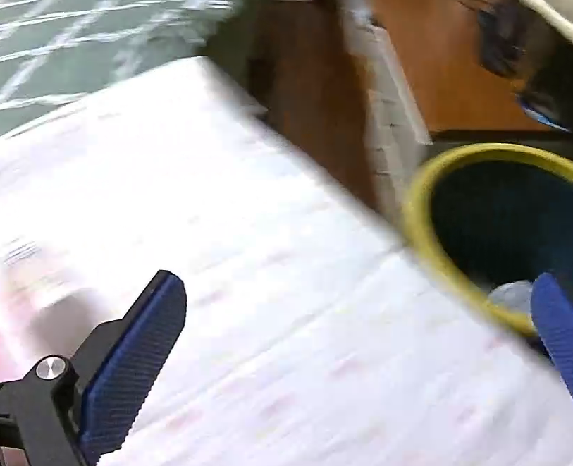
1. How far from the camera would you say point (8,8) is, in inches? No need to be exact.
51
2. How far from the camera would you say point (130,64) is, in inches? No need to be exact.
31
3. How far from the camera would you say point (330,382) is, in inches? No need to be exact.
9
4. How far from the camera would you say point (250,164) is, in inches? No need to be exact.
13
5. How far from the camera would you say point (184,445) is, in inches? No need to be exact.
8
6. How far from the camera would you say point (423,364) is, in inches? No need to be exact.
9
